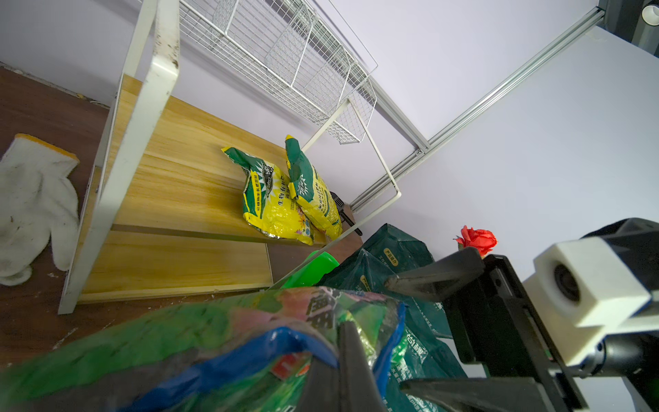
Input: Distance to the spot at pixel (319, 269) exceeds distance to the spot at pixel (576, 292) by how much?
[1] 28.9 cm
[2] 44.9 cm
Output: 2
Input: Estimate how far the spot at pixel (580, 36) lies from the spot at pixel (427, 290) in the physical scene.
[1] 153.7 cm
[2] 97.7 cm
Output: 2
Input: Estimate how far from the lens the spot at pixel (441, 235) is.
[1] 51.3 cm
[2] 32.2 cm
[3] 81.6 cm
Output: 3
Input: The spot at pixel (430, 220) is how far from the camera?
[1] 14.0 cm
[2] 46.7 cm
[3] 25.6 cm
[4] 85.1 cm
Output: 4
